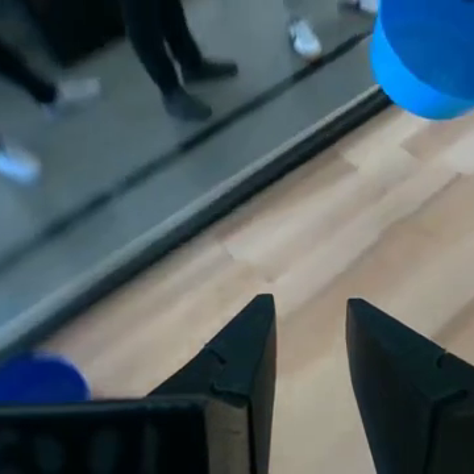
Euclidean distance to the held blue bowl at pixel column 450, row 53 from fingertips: 11.9 inches.
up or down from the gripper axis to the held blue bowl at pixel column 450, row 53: Up.
